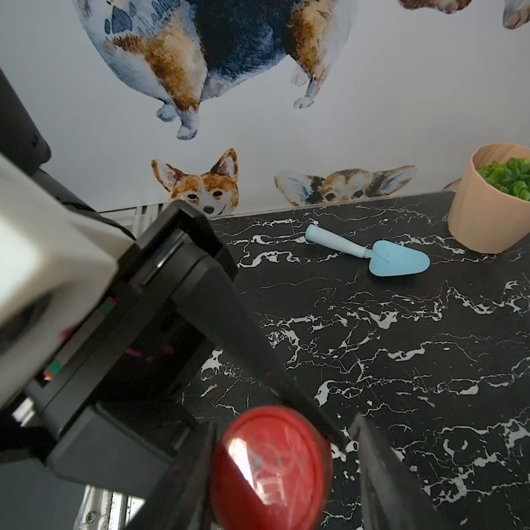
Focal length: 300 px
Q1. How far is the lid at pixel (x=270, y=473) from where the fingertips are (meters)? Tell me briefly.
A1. The lid at pixel (x=270, y=473) lies roughly 0.017 meters from the fingertips.

